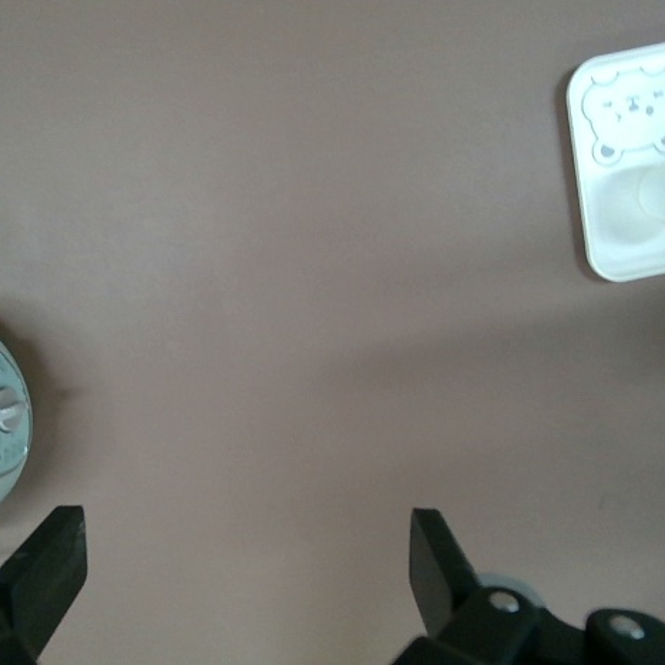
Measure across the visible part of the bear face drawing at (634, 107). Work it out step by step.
Physical span ≈ 7.7 cm
Opposite edges: (627, 71), (642, 148)
Span in the image = √((642 − 627)² + (148 − 71)²) = 78 px
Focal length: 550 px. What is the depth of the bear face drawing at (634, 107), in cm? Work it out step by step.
Distance = focal length × physical span / span in the image = 550 × 7.7 / 78 = 54.3 cm
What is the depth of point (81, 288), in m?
0.571
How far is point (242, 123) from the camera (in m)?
0.551
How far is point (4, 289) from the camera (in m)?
0.570
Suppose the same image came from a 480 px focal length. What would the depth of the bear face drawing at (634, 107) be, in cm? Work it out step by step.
Distance = focal length × physical span / span in the image = 480 × 7.7 / 78 = 47.4 cm
